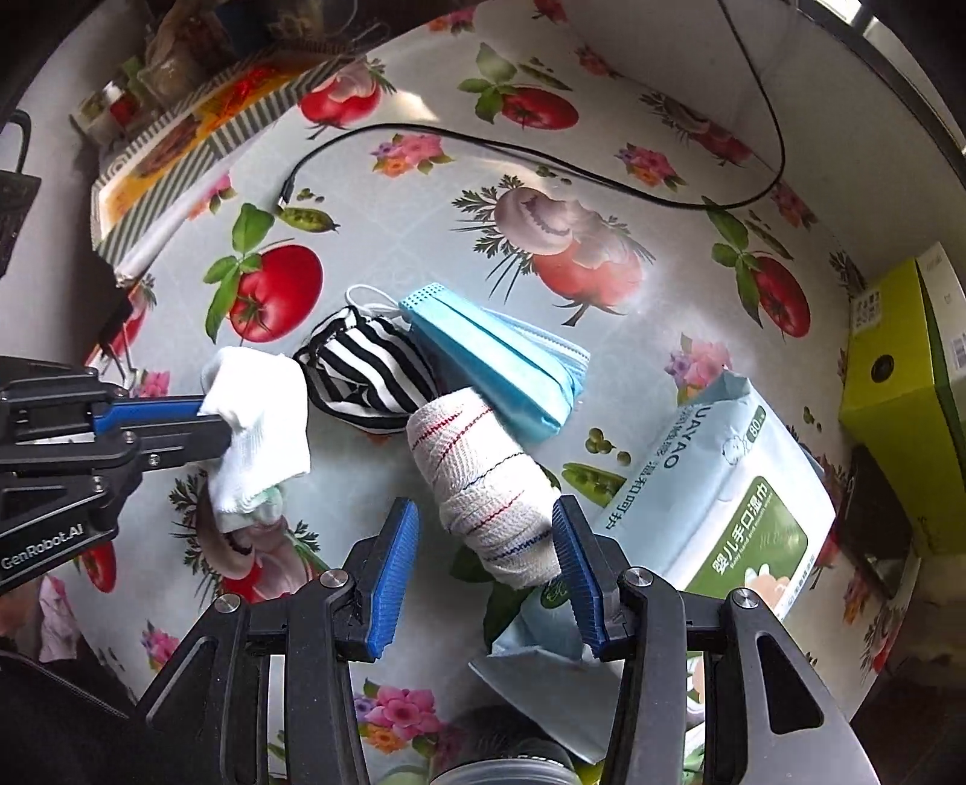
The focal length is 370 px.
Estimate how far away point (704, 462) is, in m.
0.120
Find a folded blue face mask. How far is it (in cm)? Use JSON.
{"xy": [501, 362], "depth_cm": 14.5}
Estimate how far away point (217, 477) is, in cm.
12.5
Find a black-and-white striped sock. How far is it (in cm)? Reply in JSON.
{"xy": [362, 368], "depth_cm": 15.2}
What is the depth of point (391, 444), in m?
0.173
